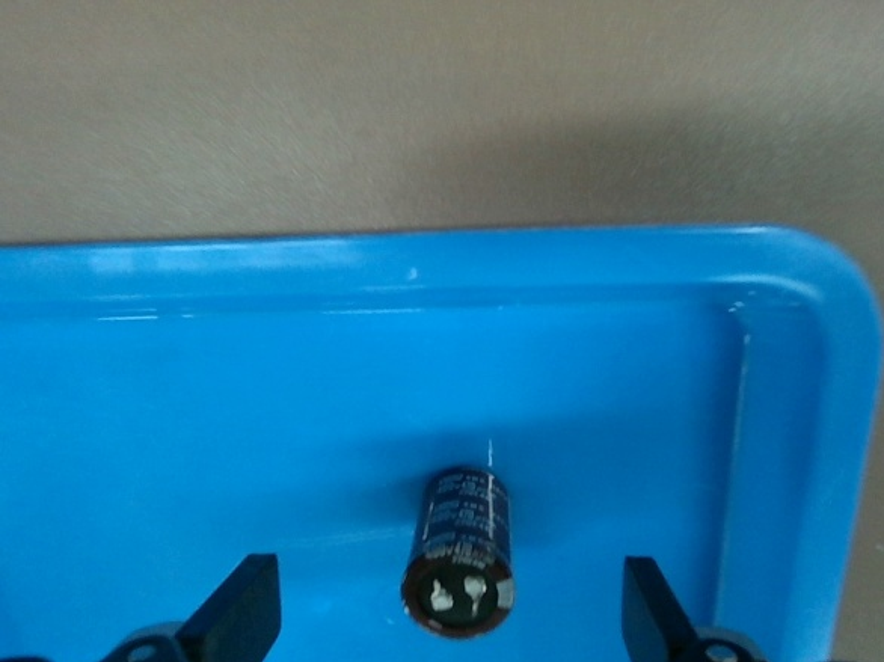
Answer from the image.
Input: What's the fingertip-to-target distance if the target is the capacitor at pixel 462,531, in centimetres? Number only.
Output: 1.9
